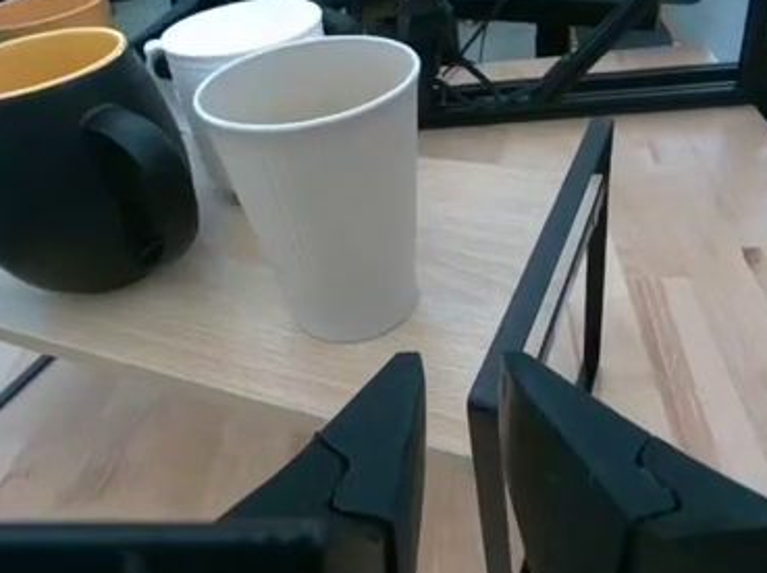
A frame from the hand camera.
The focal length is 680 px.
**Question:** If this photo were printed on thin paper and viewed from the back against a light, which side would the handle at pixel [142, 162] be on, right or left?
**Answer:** Right

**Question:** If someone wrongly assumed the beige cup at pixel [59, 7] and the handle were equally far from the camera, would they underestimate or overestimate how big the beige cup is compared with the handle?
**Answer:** Underestimate

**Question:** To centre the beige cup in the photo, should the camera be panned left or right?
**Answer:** Left

